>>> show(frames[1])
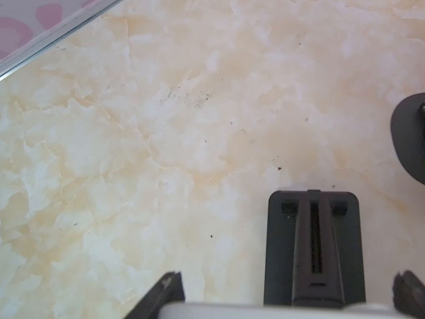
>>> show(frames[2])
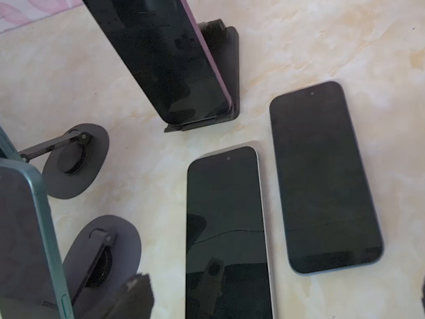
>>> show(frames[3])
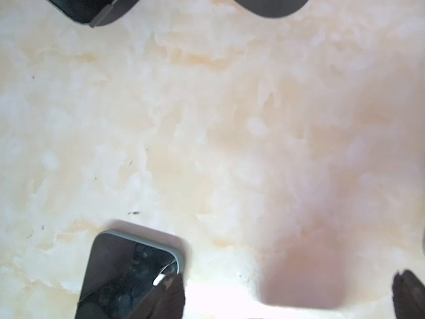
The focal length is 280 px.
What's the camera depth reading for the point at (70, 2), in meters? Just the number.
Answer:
0.218
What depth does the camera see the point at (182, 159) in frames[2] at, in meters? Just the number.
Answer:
0.302
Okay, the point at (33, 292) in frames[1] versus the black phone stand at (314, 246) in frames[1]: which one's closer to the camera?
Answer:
black phone stand at (314, 246) in frames[1]
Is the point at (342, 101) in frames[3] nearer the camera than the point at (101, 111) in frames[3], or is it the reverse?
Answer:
point at (342, 101) in frames[3]
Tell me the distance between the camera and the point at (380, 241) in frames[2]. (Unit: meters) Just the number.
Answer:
0.185
